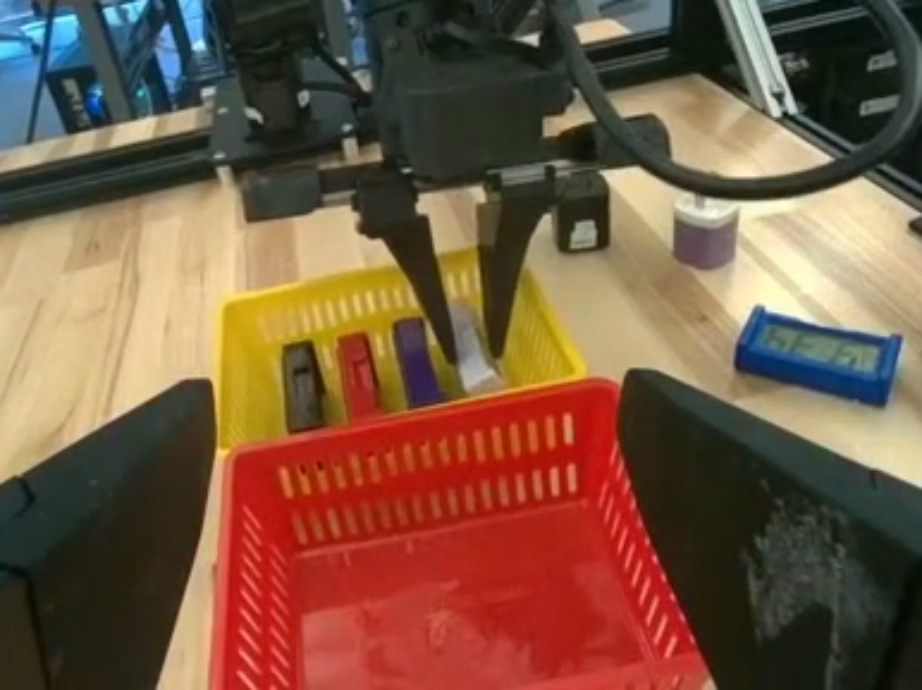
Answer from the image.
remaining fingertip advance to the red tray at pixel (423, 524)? The red tray at pixel (423, 524) is 16.6 cm ahead.
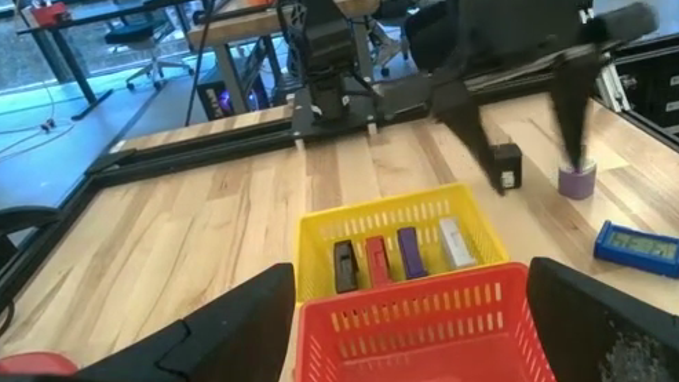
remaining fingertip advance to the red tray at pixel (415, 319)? The red tray at pixel (415, 319) is 16.5 cm ahead.
